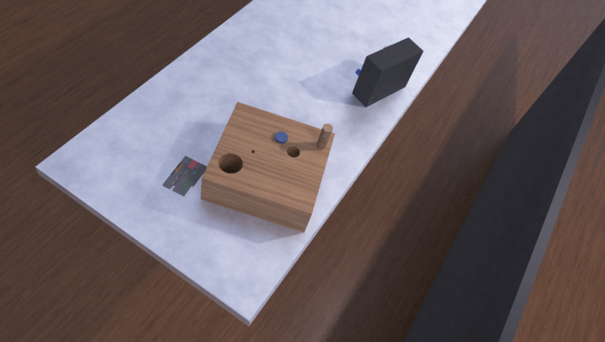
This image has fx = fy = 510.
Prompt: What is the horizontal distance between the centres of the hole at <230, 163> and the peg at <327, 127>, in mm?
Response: 192

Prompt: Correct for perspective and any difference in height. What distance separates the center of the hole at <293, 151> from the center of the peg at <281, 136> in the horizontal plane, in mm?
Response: 40

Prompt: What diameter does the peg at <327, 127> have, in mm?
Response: 21

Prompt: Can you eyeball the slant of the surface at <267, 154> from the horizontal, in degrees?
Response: 0

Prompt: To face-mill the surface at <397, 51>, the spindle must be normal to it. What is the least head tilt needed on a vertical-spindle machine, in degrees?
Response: 0

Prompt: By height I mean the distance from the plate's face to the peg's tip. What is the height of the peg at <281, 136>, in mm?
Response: 6

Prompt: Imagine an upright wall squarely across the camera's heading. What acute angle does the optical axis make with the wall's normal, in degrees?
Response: 54

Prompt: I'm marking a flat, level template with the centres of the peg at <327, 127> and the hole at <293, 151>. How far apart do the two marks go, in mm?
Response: 62

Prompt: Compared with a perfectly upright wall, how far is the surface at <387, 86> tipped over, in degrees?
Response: 0

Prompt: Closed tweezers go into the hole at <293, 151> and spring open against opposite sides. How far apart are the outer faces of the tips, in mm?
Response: 27

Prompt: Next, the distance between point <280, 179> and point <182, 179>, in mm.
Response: 205

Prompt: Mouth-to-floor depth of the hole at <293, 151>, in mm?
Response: 19

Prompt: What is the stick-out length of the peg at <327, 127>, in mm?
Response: 61

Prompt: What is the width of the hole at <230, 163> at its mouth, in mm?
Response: 47

